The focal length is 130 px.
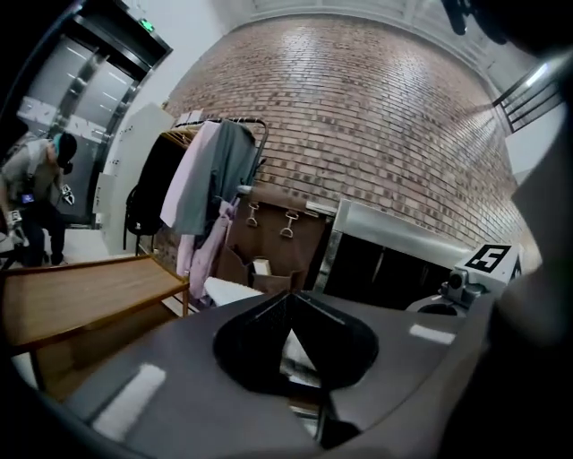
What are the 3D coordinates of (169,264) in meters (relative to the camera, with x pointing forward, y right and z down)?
(1.107, -1.192, 0.377)

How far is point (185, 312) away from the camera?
17.84 inches

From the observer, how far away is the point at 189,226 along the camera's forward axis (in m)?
0.46

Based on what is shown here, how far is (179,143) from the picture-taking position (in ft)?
2.71

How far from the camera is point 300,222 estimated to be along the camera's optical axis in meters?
0.34

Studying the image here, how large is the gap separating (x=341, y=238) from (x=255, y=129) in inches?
42.31

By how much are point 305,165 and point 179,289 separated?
36.94 inches

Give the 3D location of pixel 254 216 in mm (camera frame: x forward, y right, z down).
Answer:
(369, -87, -30)

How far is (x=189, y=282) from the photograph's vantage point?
447 mm

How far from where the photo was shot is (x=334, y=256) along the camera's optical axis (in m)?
0.31

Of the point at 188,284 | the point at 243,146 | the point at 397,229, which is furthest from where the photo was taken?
the point at 243,146

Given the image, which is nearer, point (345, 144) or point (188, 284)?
point (188, 284)

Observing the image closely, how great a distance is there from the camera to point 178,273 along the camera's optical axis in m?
0.60

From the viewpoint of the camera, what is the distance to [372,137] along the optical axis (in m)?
0.74

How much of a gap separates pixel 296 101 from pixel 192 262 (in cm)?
133.2

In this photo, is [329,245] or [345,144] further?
[345,144]

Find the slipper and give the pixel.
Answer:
[294,351]

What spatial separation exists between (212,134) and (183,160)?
0.578ft
